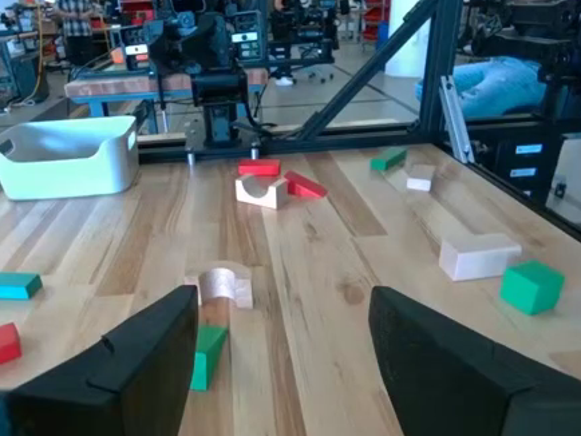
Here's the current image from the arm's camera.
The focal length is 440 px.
(1) Suppose the lens faces north horizontally: is the wood block near (477, 256) more to the east or west of the image centre?
Solution: East
(2) Which direction of camera yaw, right or left, would take the green block near (533, 281) farther from the middle of the image?
Solution: Left
